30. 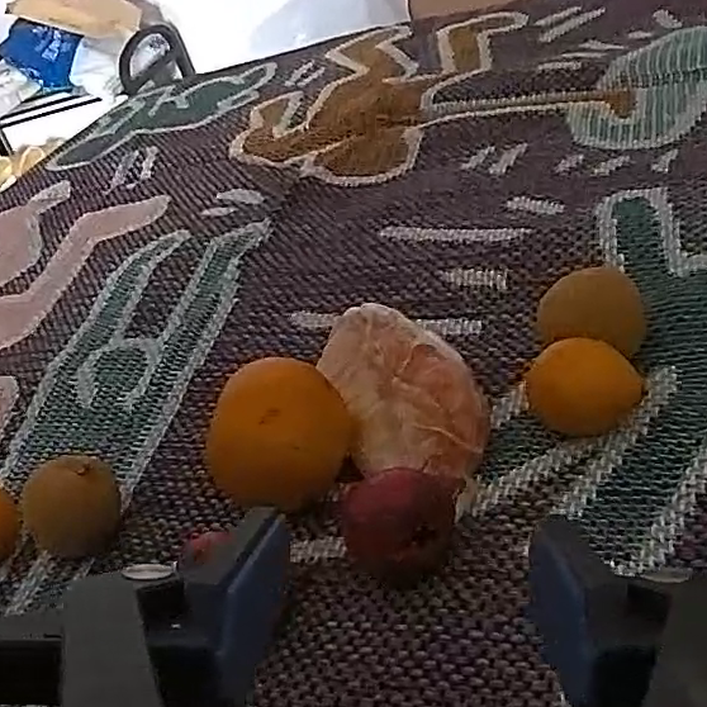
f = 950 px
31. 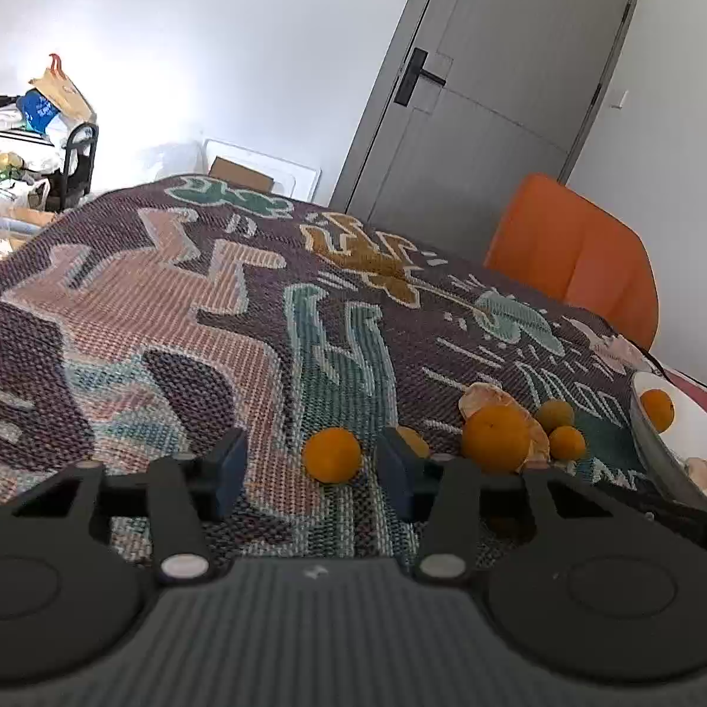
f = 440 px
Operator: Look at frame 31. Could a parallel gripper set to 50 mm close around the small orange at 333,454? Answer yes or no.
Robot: Yes
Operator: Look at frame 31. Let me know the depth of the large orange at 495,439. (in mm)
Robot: It's about 208 mm away.
